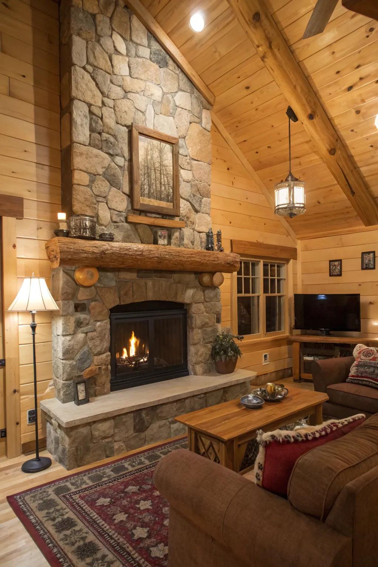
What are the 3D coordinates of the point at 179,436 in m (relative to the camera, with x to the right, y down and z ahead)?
(-0.09, 1.49, 3.61)

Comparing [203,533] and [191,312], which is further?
[191,312]

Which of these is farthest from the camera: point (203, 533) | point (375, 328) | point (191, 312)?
point (375, 328)

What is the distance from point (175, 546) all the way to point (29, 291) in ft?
6.91

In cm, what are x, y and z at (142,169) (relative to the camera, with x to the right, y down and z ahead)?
(-48, -117, 379)

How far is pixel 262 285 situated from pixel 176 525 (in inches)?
167

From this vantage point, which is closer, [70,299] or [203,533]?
[203,533]

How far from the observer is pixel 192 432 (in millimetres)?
2703

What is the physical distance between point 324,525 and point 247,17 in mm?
3886

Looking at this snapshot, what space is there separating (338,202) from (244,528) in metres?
4.75

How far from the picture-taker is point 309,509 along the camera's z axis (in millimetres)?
1218

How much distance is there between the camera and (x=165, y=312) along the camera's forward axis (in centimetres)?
412

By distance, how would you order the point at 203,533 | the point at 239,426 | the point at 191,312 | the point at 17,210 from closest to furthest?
the point at 203,533, the point at 239,426, the point at 17,210, the point at 191,312

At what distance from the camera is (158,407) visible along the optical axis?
3.47m

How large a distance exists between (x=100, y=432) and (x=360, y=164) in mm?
4112

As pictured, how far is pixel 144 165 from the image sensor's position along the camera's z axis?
380cm

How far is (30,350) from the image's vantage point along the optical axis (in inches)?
130

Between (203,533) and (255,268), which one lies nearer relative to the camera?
(203,533)

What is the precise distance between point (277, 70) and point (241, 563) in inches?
157

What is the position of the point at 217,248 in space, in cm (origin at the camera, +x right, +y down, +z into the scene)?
(34, -42, 434)

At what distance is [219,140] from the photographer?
4.95 m

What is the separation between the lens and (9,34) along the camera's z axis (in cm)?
321

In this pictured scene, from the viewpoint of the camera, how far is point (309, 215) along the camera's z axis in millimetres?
5574
